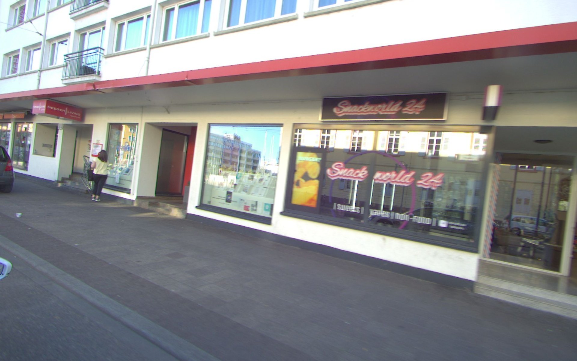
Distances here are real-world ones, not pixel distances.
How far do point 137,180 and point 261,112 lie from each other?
17.8 feet

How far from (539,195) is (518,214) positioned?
2.94 ft

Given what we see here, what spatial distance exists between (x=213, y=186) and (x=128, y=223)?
8.40 feet

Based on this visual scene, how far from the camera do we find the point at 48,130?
1518 centimetres

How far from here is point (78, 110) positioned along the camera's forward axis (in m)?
12.0

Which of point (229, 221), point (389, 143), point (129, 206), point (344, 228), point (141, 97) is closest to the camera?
point (344, 228)

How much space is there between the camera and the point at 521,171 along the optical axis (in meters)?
11.0

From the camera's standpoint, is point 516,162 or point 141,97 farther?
point 516,162

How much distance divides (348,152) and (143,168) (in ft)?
76.4

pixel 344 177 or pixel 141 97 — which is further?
pixel 141 97

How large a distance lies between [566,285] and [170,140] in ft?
48.6

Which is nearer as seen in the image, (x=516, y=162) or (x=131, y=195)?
(x=131, y=195)

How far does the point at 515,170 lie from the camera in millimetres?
11134

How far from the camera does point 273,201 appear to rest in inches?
307

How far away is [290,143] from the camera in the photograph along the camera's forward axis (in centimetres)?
711

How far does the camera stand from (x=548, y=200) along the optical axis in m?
10.6

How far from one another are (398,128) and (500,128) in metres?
1.69

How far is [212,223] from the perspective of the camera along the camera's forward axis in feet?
27.0

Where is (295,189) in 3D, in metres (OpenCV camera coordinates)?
(0.13, 0.03, 7.09)

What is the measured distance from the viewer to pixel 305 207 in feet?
22.3

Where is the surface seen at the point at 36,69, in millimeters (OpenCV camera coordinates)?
(-13475, -6118, 15773)

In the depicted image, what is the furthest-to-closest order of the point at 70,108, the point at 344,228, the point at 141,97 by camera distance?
the point at 70,108
the point at 141,97
the point at 344,228

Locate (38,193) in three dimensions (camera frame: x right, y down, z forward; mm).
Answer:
(-8866, 179, 10476)
